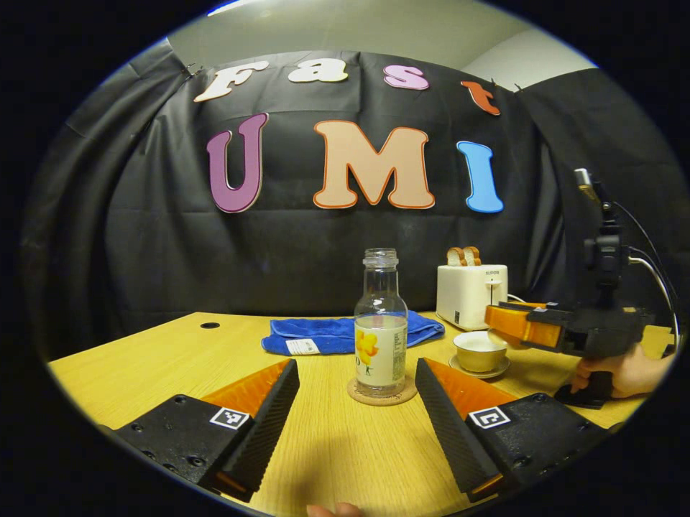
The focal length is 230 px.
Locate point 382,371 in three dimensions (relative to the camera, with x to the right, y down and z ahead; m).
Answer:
(0.039, 0.141, 0.222)

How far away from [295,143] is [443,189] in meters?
0.460

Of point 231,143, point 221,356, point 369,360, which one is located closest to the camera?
point 369,360

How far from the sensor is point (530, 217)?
2.039 ft

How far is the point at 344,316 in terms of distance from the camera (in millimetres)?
622

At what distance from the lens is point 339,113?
58.1 centimetres

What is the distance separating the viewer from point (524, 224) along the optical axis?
0.617m

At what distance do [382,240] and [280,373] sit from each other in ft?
1.698

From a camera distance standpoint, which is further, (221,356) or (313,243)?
(313,243)

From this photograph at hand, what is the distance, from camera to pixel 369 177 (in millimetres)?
584

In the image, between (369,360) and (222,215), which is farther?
(222,215)

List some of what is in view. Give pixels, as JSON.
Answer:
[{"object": "light wood tabletop", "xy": [149, 359]}]

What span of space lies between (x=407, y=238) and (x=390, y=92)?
0.602m

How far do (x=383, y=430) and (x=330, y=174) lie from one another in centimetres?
61.6

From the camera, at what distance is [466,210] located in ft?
2.038

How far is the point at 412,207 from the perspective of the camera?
602 mm

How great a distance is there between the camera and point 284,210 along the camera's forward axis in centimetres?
58.0

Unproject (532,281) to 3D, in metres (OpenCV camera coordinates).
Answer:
(0.643, 0.089, 0.592)
